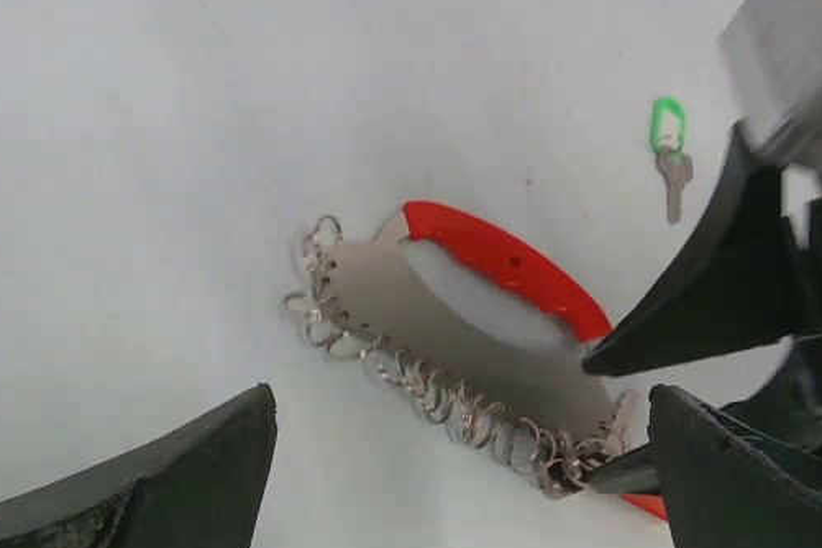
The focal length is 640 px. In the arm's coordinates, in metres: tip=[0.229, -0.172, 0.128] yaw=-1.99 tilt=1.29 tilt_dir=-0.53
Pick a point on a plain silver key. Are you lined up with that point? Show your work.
Plain silver key: pixel (675, 163)
Going straight down, the gripper lands at: (346, 481)
Gap right in the image ~ 0.186 m
Gap up in the image ~ 0.199 m
Image right, in the arm's axes = (cos(yaw), sin(yaw)) = (cos(-1.99), sin(-1.99)) = (-0.407, -0.913)
Image up, in the arm's axes = (-sin(yaw), cos(yaw)) = (0.913, -0.407)
Move = gap right * image right + gap up * image up = 0.186 * (-0.407, -0.913) + 0.199 * (0.913, -0.407) = (0.106, -0.251) m
Target = tip + move = (0.229, -0.172) + (0.106, -0.251) = (0.335, -0.423) m
Distance to move = sqrt(0.106**2 + (-0.251)**2) = 0.272 m
Lined up (within 0.02 m)? 0.272 >= 0.02, so no
